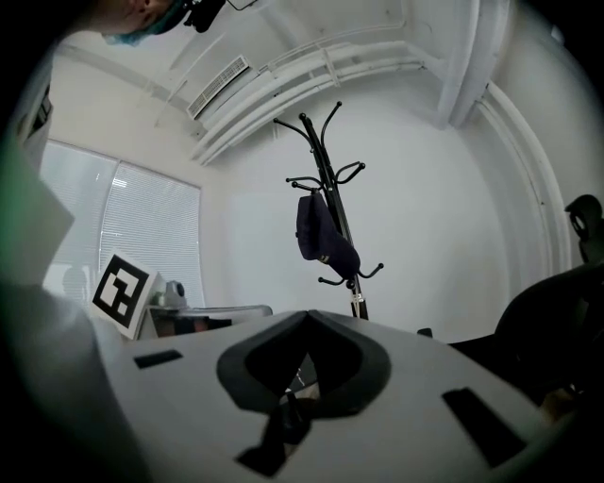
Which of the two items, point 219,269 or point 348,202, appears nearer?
point 348,202

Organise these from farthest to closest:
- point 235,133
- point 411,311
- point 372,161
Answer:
1. point 235,133
2. point 372,161
3. point 411,311

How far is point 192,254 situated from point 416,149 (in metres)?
2.511

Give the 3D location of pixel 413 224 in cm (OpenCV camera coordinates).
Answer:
(77.3, -10.7, 86.7)

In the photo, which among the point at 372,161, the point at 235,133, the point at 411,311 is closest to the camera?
the point at 411,311

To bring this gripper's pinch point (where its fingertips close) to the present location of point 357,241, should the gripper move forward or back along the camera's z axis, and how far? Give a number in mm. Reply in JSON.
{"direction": "forward", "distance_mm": 928}

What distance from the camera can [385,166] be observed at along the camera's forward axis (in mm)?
976

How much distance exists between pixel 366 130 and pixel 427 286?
1.376 meters

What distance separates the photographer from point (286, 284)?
4.155 ft

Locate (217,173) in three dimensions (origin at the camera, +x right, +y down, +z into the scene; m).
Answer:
(-1.361, -1.029, 1.903)

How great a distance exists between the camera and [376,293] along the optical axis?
939 millimetres

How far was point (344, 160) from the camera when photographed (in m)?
1.125

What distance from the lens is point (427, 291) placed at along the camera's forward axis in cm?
77.9

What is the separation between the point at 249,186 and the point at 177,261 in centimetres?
123.8

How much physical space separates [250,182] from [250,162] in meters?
0.319

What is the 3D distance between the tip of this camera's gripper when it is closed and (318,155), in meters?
0.527

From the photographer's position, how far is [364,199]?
1.034 meters

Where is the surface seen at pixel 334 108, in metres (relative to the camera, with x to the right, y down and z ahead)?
(0.119, -0.525, 0.450)

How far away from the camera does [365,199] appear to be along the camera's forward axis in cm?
103.1

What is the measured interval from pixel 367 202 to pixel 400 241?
37.6 cm

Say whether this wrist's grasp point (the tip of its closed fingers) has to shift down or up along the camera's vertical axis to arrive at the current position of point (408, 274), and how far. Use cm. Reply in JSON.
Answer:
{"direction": "down", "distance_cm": 19.9}

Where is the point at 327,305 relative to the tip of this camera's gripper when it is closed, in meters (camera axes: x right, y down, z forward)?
(0.186, 0.485, 0.983)

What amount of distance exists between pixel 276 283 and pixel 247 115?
187.8 centimetres

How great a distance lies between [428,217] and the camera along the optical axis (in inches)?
32.33

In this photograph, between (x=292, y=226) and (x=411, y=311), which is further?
(x=292, y=226)

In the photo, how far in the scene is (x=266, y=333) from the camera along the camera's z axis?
0.067 metres

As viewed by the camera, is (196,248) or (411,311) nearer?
(411,311)
